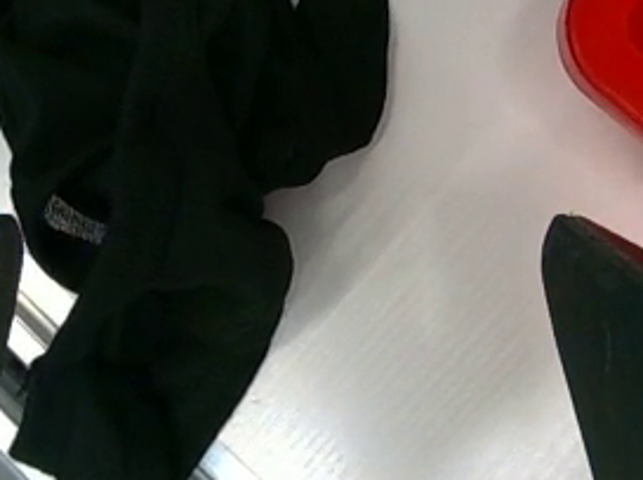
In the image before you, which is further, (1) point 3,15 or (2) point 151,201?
(1) point 3,15

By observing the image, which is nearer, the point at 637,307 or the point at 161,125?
the point at 637,307

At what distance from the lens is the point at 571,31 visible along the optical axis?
21.0 cm

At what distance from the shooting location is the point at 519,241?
287 millimetres

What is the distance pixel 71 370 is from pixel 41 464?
0.111 feet

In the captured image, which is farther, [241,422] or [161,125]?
[241,422]

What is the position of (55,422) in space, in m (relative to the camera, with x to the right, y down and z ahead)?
(-0.075, 0.051, 0.264)

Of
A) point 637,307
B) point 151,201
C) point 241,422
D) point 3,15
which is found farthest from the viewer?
point 241,422

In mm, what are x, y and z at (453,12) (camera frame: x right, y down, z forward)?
(42, -72, 289)

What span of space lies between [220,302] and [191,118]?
0.051 meters

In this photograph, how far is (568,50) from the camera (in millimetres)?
212

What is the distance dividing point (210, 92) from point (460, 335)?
0.360 ft

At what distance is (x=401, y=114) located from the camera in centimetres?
29.0

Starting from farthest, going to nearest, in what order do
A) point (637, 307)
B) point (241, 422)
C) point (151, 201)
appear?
point (241, 422) → point (151, 201) → point (637, 307)

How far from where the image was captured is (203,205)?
0.754 feet

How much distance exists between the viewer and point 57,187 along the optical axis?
231 mm

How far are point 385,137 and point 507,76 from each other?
0.141 feet

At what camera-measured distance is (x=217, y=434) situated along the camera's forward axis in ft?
0.957

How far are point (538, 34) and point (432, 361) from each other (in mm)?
107

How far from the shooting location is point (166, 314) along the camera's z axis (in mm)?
268

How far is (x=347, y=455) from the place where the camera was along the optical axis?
0.955ft

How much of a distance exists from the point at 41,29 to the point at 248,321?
0.101 m

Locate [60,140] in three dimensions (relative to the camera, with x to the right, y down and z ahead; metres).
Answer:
(-0.068, -0.026, 0.236)
